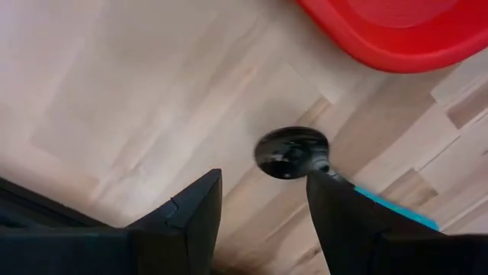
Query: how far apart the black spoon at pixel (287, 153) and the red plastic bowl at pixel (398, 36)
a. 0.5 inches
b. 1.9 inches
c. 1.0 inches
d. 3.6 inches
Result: d. 3.6 inches
